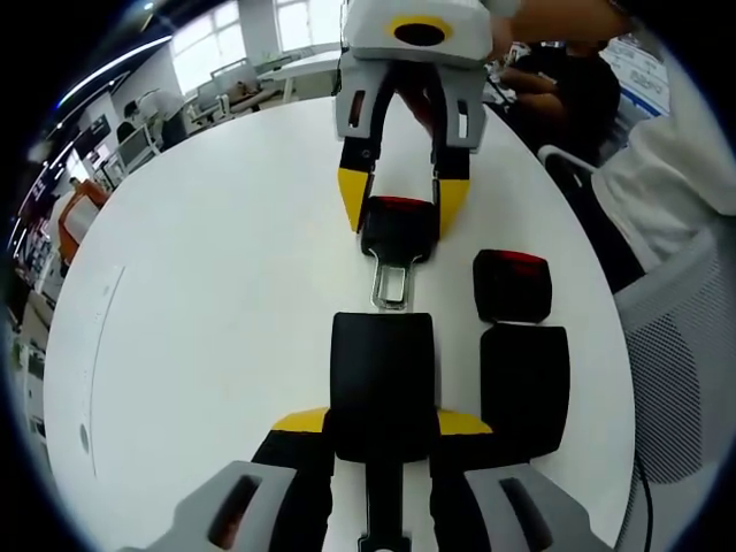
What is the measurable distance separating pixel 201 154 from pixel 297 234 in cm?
34.8

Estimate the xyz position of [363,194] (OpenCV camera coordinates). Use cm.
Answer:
(-1.0, -7.0, 16.1)

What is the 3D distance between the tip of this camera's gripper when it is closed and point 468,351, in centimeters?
6.1

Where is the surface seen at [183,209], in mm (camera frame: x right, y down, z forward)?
(-244, -106, 218)

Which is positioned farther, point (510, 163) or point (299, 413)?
point (510, 163)

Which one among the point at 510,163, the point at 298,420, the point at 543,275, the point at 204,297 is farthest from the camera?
the point at 510,163

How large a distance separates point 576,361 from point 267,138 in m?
0.46

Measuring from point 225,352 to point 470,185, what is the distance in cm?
25.8

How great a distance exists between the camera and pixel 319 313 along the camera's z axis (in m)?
0.15

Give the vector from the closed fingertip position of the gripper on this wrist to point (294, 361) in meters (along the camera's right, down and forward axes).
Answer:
(-0.054, -0.018, 0.022)

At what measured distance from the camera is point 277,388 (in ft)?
0.42

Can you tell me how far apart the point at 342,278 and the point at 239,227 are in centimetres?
11.9

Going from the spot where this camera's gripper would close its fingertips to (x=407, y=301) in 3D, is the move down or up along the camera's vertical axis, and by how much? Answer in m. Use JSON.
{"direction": "up", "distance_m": 0.054}

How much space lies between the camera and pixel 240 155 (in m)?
0.27

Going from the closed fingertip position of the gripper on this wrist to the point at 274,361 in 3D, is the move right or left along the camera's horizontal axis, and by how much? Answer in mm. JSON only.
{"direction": "left", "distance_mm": 68}

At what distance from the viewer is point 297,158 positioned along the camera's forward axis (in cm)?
24.8

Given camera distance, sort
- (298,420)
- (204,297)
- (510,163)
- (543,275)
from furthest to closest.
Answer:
1. (510,163)
2. (204,297)
3. (543,275)
4. (298,420)

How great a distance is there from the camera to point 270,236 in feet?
0.61

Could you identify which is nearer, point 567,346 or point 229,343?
point 567,346

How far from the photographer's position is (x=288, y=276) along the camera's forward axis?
166 mm

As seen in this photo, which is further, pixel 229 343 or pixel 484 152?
pixel 484 152

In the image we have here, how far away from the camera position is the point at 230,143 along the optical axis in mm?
306

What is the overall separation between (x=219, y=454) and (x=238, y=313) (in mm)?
101

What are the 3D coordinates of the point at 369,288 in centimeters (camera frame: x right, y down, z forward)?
(-0.6, -0.4, 16.1)

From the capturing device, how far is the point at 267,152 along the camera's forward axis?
265 millimetres

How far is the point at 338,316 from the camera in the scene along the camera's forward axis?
0.11 meters

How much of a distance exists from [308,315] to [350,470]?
0.10 m
